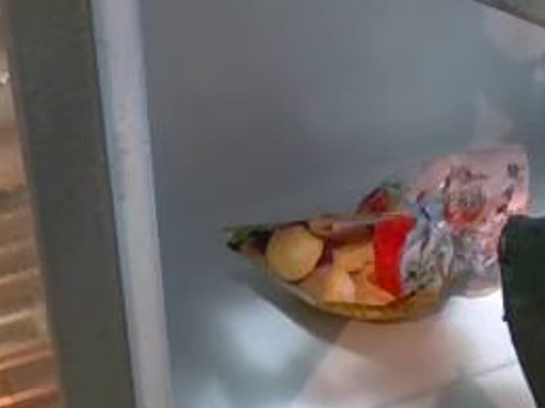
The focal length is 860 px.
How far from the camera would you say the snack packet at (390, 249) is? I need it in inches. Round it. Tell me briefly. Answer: The estimated depth of the snack packet at (390, 249) from the camera is 15 inches.
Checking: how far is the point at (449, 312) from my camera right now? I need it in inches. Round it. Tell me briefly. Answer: The point at (449, 312) appears at a camera distance of 16 inches.
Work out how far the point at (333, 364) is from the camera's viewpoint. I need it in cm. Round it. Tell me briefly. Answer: In this image, the depth of the point at (333, 364) is roughly 38 centimetres.
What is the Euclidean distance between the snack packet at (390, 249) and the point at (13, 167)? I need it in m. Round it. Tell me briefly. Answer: The distance separating the snack packet at (390, 249) and the point at (13, 167) is roughly 0.19 metres.
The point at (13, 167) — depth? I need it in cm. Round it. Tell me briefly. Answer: The z-distance from the camera to the point at (13, 167) is 23 centimetres.
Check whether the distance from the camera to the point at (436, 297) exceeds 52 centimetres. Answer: no
